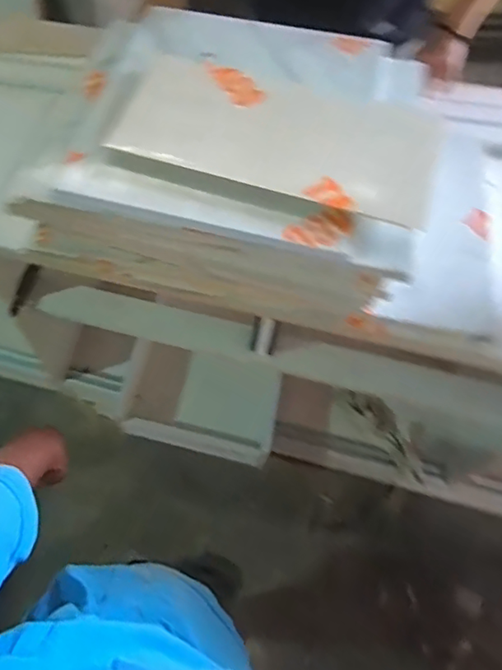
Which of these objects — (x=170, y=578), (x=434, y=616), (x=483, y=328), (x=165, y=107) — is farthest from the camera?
(x=434, y=616)

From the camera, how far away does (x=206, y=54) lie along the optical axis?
78.1 cm

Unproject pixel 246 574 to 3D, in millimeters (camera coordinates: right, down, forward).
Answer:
(-22, 584, 1476)

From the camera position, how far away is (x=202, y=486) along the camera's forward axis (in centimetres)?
147.1

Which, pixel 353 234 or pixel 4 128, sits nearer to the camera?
pixel 353 234

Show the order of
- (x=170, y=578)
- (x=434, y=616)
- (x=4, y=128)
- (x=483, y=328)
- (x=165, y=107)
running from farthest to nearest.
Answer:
1. (x=434, y=616)
2. (x=4, y=128)
3. (x=483, y=328)
4. (x=165, y=107)
5. (x=170, y=578)

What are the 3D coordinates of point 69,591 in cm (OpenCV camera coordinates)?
(-17.2, 23.6, 53.5)

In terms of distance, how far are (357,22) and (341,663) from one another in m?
1.410

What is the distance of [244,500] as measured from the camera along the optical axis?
1.517 metres

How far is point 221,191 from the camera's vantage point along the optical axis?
26.79 inches

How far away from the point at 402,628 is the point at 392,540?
181 mm

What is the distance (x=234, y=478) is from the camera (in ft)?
4.957

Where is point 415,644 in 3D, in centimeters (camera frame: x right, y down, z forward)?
(35.6, 68.3, 141.1)

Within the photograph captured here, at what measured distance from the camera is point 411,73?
2.763ft

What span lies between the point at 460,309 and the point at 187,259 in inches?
15.73

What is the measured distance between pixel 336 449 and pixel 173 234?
3.018 ft

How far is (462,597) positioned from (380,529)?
0.215m

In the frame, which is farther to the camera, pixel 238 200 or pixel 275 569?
pixel 275 569

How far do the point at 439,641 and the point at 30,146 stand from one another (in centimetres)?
141.6

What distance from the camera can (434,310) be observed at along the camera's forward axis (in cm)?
83.8

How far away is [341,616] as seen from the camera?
144.7 cm

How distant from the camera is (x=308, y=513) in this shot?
5.024ft

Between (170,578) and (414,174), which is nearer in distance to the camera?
(170,578)
